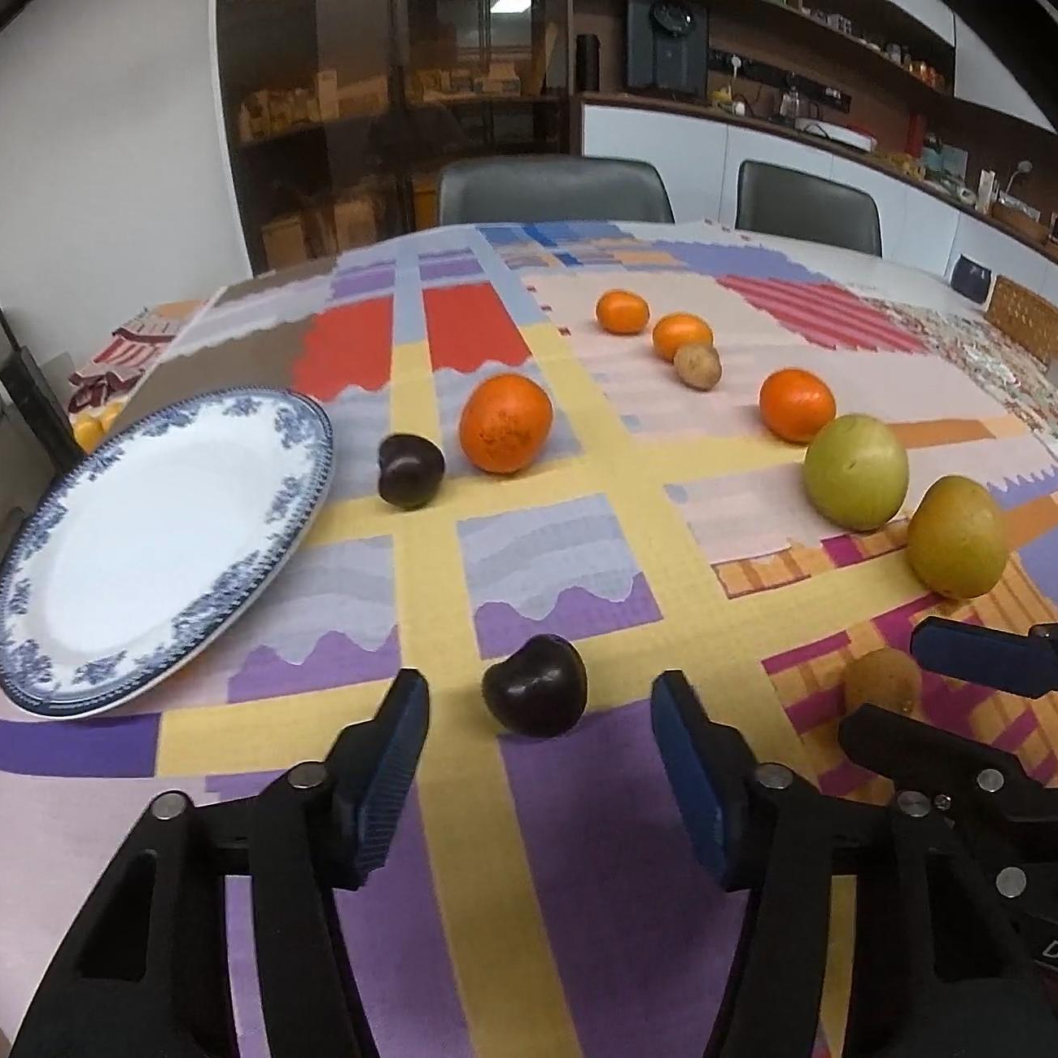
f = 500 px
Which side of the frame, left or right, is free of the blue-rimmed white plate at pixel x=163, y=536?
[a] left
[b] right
b
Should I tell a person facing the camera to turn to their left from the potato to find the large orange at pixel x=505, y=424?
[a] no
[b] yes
a
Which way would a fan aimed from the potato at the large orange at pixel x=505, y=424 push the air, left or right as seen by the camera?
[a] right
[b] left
b
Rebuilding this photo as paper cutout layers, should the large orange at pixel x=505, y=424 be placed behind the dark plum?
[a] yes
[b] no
a
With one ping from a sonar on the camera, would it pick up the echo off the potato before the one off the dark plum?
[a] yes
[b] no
b
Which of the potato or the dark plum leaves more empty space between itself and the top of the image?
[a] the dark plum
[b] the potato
a
